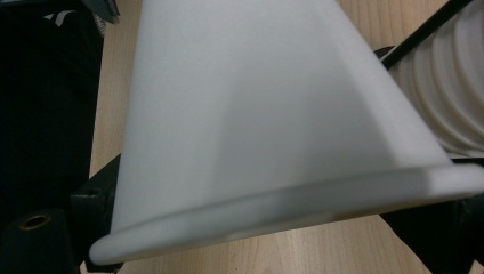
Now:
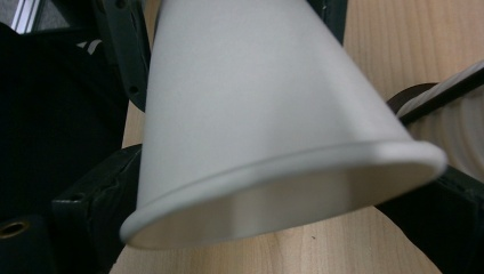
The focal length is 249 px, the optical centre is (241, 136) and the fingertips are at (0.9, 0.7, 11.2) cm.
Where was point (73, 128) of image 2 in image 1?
[45, 98]
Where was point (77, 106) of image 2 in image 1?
[47, 77]
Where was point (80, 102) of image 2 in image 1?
[51, 73]
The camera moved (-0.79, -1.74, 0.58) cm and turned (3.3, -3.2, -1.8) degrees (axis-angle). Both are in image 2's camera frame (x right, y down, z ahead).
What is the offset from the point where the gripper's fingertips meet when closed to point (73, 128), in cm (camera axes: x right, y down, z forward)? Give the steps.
In image 1: (45, 98)
Lens distortion: small
With the camera's turn undone = (45, 98) rotated by (-3.3, 3.2, 1.8) degrees = (69, 108)
Disparity in y = 108 - 128 = -20 px
Pixels from centre = 108 - 136 = -28 px
Depth = (focal length * move down - pixels from centre * move ahead) / disparity = (249 * (-1.74) - (-28) * 0.58) / (-20) = (-433.26 - (-16.24)) / (-20) = -417.02 / (-20) = 20.9 cm
Right of the camera = (x - centre x) * depth / focal length = (73 - 241) * 20.9 / 249 = -14.1 cm
Down from the camera = (y - centre y) * depth / focal length = (128 - 136) * 20.9 / 249 = -0.7 cm
Offset = (right, down, depth) - fingertips = (-14.1, -0.7, 20.9) - (0.9, 0.7, 11.2) = (-15.0, -1.4, 9.7) cm
Is that point where the fingertips would close? no
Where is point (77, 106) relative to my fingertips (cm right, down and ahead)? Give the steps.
In image 1: (47, 77)
Lens distortion: small
With the camera's turn undone = (47, 77) rotated by (-3.3, 3.2, 1.8) degrees = (72, 88)
Disparity in y = 88 - 106 = -18 px
Pixels from centre = 88 - 136 = -48 px
Depth = (focal length * move down - pixels from centre * move ahead) / disparity = (249 * (-1.74) - (-48) * 0.58) / (-18) = (-433.26 - (-27.84)) / (-18) = -405.42 / (-18) = 22.5 cm
Right of the camera ~ -15.0 cm
Down from the camera ~ -2.7 cm
Offset = (right, down, depth) - fingertips = (-15.0, -2.7, 22.5) - (0.9, 0.7, 11.2) = (-15.9, -3.4, 11.3) cm
Is that point where the fingertips would close? no
